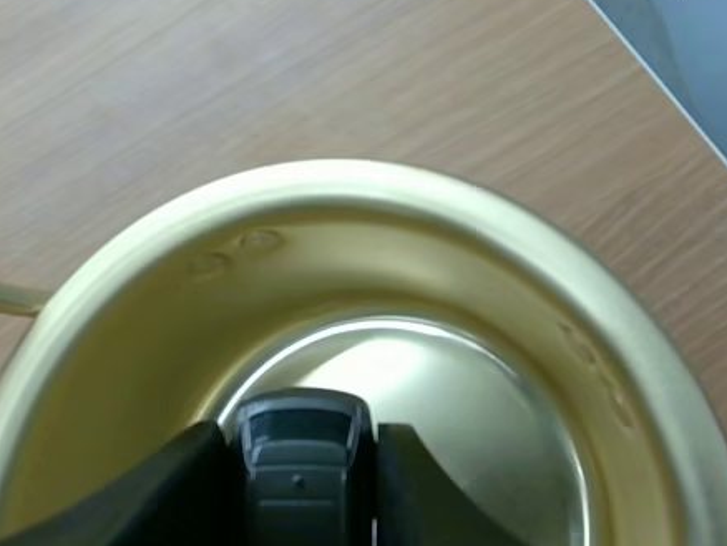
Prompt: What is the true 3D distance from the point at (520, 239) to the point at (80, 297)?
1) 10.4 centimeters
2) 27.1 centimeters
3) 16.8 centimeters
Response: 1) 10.4 centimeters

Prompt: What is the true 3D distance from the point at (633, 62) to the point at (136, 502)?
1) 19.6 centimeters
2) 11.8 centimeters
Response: 1) 19.6 centimeters

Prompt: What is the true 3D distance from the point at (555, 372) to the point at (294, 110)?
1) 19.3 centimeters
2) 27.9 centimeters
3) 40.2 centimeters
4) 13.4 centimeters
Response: 4) 13.4 centimeters

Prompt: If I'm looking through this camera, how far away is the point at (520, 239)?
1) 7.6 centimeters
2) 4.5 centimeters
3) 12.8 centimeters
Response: 3) 12.8 centimeters

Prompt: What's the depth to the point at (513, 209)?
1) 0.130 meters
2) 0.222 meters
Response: 1) 0.130 meters

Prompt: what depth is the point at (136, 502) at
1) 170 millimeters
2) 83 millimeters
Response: 2) 83 millimeters

